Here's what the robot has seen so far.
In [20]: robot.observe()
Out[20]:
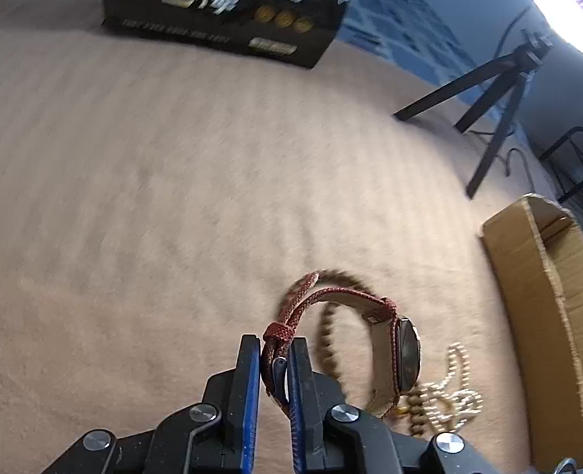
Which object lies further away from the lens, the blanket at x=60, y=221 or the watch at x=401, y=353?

the blanket

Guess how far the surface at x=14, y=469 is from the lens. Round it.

approx. 4 inches

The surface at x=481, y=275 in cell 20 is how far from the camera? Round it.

approx. 11 inches

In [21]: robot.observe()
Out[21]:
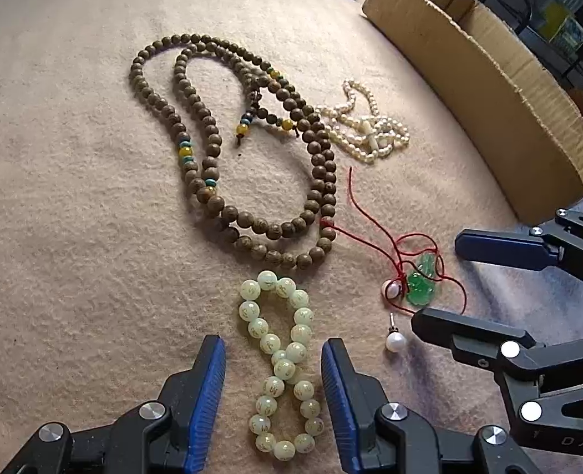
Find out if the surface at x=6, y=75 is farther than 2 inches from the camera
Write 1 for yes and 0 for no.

1

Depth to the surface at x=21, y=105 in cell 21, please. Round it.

approx. 5 inches

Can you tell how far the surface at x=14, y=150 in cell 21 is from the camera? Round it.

approx. 5 inches

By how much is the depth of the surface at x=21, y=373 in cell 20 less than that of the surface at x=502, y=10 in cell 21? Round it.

55 inches

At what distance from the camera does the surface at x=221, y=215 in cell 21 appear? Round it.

approx. 5 inches

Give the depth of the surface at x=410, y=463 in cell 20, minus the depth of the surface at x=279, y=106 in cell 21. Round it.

-5 inches

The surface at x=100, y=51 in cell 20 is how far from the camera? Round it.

approx. 10 inches

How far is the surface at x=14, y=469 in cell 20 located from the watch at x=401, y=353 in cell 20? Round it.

approx. 7 inches

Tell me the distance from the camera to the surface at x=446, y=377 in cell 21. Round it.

approx. 6 inches

